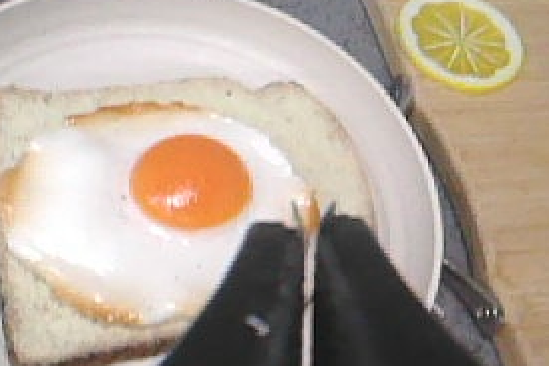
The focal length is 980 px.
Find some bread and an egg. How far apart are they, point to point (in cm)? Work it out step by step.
Bread: at (51, 338), depth ≈ 30.1 cm
Egg: at (131, 204), depth ≈ 33.0 cm
Gap across the image ≈ 4.1 cm
Depth gap = 33.0 − 30.1 = 2.9 cm
Distance = √(gap across the image² + depth gap²) = √(4.1² + 2.9²) = 5.0 cm
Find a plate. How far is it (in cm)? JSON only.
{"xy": [91, 33], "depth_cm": 39.4}
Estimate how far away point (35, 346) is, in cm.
29.9
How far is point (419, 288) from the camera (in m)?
0.341
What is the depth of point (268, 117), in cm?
37.5
